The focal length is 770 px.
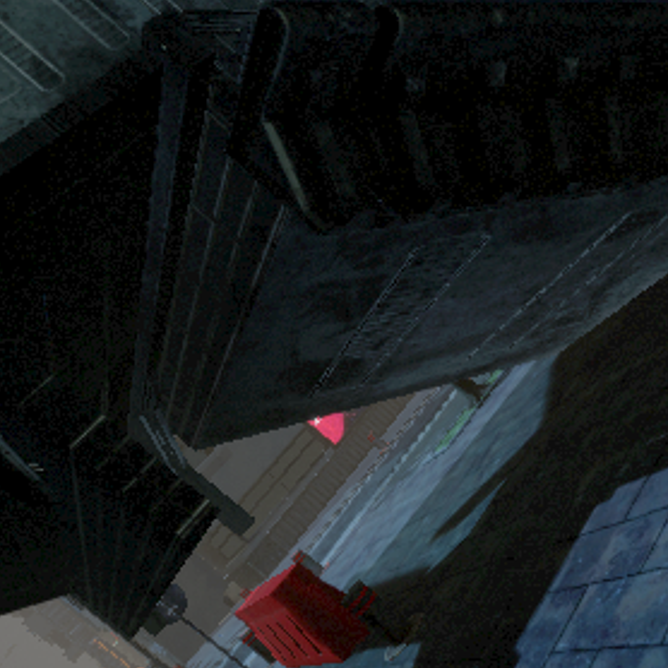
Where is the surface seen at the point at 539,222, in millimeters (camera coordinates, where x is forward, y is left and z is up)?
(4849, -1330, 682)

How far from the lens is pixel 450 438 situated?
36.5 ft

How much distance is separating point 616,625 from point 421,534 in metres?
4.96

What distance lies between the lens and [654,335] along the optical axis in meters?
5.96

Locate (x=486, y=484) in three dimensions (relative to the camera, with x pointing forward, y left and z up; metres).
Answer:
(7.14, -1.49, -1.47)

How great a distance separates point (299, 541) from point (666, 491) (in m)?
18.4

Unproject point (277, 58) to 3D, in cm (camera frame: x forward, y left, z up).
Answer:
(309, 18, 101)

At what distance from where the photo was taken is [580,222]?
5.08 meters

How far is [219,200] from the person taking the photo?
4.06 metres

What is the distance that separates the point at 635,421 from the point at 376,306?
191cm

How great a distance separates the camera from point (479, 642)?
4.33 metres

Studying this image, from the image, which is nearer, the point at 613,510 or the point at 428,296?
the point at 613,510

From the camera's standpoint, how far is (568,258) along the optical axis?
5706 mm

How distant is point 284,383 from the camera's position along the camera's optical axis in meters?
6.29

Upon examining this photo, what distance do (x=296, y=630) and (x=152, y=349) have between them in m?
3.30

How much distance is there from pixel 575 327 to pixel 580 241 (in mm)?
2713

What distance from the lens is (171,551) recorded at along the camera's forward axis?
2.75 metres

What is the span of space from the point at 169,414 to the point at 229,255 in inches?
120

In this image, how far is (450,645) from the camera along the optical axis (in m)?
4.72
